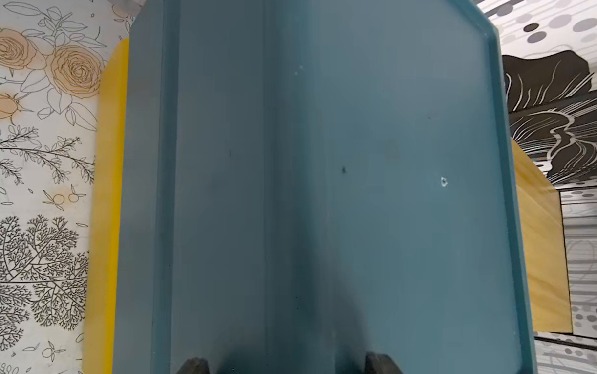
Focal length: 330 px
Estimate how far from the lens the spot at x=434, y=178 is. In cm, please.
Answer: 15.2 cm
Give me the range from the camera to the spot at x=581, y=58. In cm, please.
Answer: 32.7 cm
So how much further back is the spot at x=419, y=88 than the spot at x=335, y=227, then? In cm, please.
Answer: 5.0 cm
What's the camera's distance to the spot at x=100, y=35? In cm, please.
Answer: 25.8 cm
The spot at x=292, y=32 is how far from the camera? In cm, please.
Answer: 9.4 cm
Compute the depth of the spot at x=247, y=204 in camera coordinates. In cm, please.
Answer: 9.5 cm
